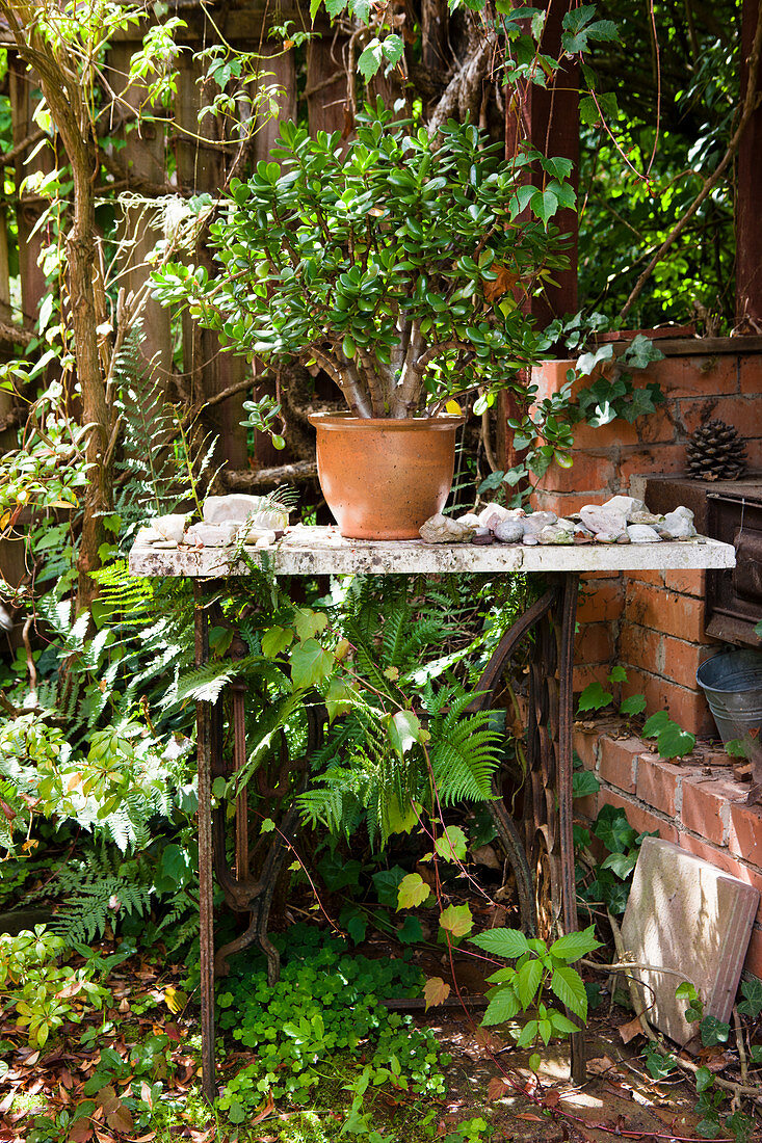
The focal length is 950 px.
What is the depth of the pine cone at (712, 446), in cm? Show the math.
Opposite edges: (716, 419), (716, 480)
Real size ~ 15.9 cm
Size in the image = 480 - 419 = 61 px
Distance = focal length * real size / size in the image = 950 * 15.9 / 61 = 247.6 cm
